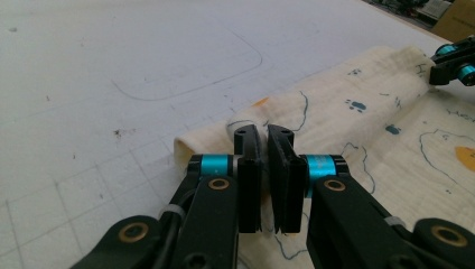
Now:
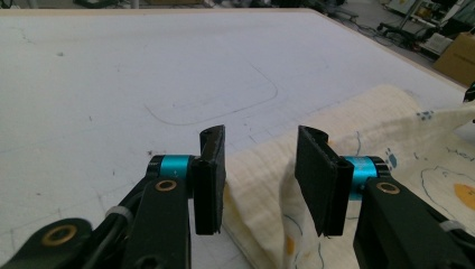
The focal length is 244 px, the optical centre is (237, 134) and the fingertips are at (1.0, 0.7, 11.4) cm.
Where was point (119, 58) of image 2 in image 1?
[83, 32]
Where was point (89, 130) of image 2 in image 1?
[45, 111]
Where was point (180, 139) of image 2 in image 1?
[152, 115]
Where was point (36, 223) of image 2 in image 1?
out of view
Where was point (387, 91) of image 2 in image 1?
[382, 52]
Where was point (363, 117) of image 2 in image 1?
[357, 79]
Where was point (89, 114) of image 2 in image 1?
[46, 94]
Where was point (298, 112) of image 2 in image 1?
[285, 80]
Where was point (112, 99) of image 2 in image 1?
[74, 76]
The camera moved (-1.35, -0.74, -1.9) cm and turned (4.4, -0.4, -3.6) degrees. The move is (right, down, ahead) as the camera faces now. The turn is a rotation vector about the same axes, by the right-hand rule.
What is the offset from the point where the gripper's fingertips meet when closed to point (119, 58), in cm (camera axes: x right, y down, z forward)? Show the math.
In image 1: (83, 32)
Lens distortion: small
Corrected for the turn = (83, 32) rotated by (-4.4, 0.4, 3.6) degrees = (96, 45)
Parallax in x = 96 − 119 = -23 px
Pixels from centre = 96 − 237 = -141 px
Depth = (focal length × move right − pixels from centre × move ahead) ÷ parallax = (244 × (-1.35) − (-141) × (-1.9)) ÷ (-23) = (-329.4 − 267.9) ÷ (-23) = -597.3 ÷ (-23) = 26.0 cm
Right of the camera = (x − centre x) × depth ÷ focal length = (119 − 237) × 26.0 ÷ 244 = -12.6 cm
Down from the camera = (y − centre y) × depth ÷ focal length = (58 − 134) × 26.0 ÷ 244 = -8.1 cm
From the fingertips = (right, down, depth) − fingertips = (-12.6, -8.1, 26.0) − (1.0, 0.7, 11.4) = (-13.6, -8.8, 14.6) cm
Would the fingertips close on that exact spot? no
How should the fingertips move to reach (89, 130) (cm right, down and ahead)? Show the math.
In image 1: (45, 111)
Lens distortion: small
Corrected for the turn = (45, 111) rotated by (-4.4, 0.4, 3.6) degrees = (50, 118)
Parallax in x = 50 − 89 = -39 px
Pixels from centre = 50 − 237 = -187 px
Depth = (focal length × move right − pixels from centre × move ahead) ÷ parallax = (244 × (-1.35) − (-187) × (-1.9)) ÷ (-39) = (-329.4 − 355.3) ÷ (-39) = -684.7 ÷ (-39) = 17.6 cm
Right of the camera ≈ -10.9 cm
Down from the camera ≈ -0.3 cm
From the fingertips = (right, down, depth) − fingertips = (-10.9, -0.3, 17.6) − (1.0, 0.7, 11.4) = (-11.9, -1.0, 6.2) cm
Would the fingertips close on that exact spot? no
